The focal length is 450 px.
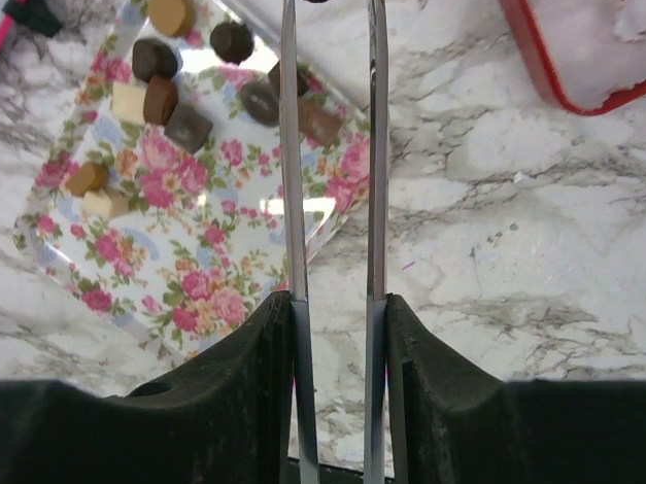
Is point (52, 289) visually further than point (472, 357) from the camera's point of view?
Yes

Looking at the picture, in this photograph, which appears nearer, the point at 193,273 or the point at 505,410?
the point at 505,410

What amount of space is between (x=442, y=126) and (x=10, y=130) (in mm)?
356

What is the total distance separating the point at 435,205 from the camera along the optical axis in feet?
1.077

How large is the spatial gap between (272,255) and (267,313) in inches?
9.99

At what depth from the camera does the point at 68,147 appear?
0.376 meters

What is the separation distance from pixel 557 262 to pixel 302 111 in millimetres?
216

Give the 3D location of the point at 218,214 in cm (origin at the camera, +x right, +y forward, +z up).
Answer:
(-8.3, 37.1, 2.2)

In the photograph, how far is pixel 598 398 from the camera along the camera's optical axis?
31 millimetres

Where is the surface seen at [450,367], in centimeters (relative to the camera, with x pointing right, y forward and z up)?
(2.4, 8.3, -2.4)

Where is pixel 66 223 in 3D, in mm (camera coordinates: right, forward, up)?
(-226, 412, 16)

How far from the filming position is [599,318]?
32.8 centimetres

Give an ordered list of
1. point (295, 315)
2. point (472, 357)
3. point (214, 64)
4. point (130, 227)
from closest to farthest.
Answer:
1. point (295, 315)
2. point (214, 64)
3. point (472, 357)
4. point (130, 227)

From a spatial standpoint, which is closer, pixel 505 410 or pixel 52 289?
pixel 505 410

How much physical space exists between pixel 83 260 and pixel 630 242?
1.487 ft

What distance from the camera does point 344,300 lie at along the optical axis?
37.6 cm

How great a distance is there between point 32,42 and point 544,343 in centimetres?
46.6

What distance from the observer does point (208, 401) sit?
6.6cm

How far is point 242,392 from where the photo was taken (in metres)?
0.082

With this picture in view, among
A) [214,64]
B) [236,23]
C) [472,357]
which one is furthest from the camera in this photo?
[472,357]

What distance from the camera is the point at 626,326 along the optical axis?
1.066ft

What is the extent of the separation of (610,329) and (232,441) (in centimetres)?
34.9

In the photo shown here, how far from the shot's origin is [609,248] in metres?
0.308
